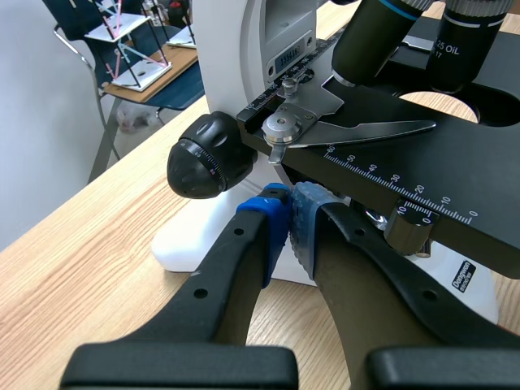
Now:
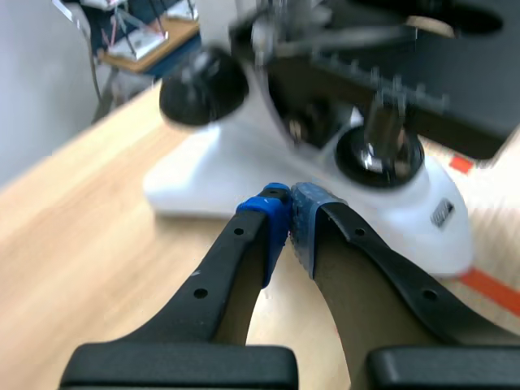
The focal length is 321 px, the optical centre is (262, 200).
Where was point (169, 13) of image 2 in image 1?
[171, 42]
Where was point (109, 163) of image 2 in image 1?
[116, 214]
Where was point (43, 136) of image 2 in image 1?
[50, 167]
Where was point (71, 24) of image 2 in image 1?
[76, 56]
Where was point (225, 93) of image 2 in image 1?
[234, 161]
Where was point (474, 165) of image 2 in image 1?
hidden
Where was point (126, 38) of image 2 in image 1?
[130, 69]
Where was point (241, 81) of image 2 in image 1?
[250, 151]
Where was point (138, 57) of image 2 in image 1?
[142, 87]
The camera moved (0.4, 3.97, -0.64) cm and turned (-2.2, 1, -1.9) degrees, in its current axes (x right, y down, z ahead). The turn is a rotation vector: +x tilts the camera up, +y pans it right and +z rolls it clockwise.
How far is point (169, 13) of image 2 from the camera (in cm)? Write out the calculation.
In image 1: (171, 42)
Lens distortion: small
With the camera's turn undone = (171, 42) rotated by (2.2, -1, 1.9) degrees = (169, 22)
Shift in y = 22 - 13 = 9 px, too small to triangulate
Depth ≈ 116.9 cm
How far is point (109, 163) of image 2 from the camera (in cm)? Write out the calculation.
In image 1: (116, 214)
Lens distortion: small
With the camera's turn undone = (116, 214) rotated by (2.2, -1, 1.9) degrees = (109, 197)
Shift in y = 197 - 163 = 34 px
Pixels from centre = 197 - 200 = -3 px
Depth = (focal length × move down - pixels from centre × move ahead) / shift = (321 × 3.97 - (-3) × (-0.64)) / 34 = (1274.37 - 1.92) / 34 = 1272.45 / 34 = 37.4 cm
